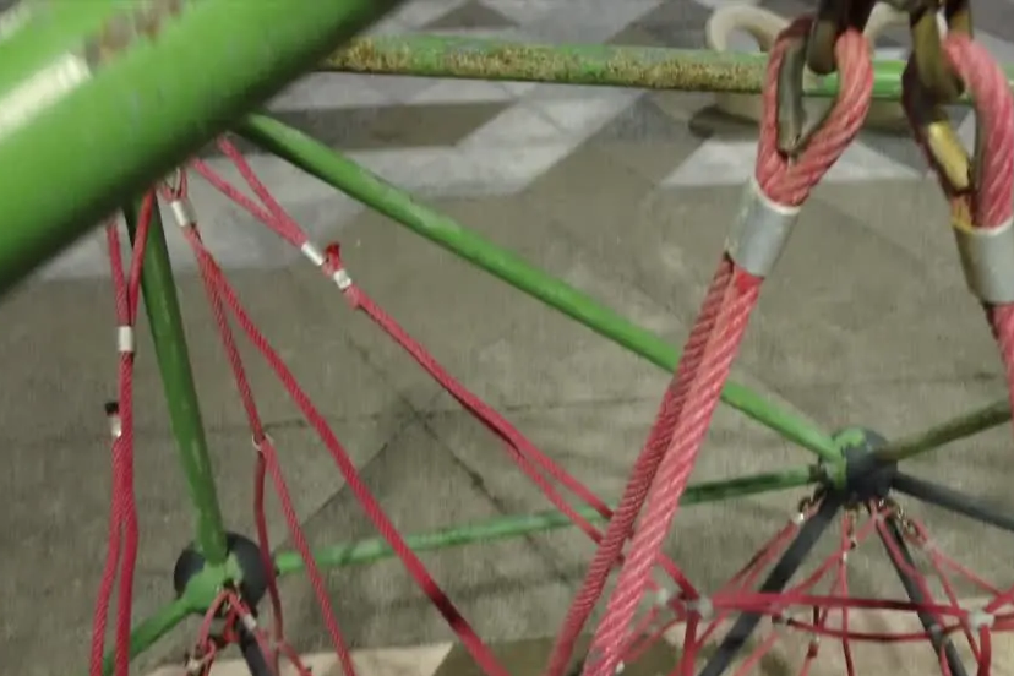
The camera sees the green metal frame bar at (517, 272) at a depth of 7 ft.
Pixel (21, 555) lies at roughly 11 ft from the camera.
Between pixel (72, 90) and the green metal frame bar at (517, 272), the distance is 3 ft.
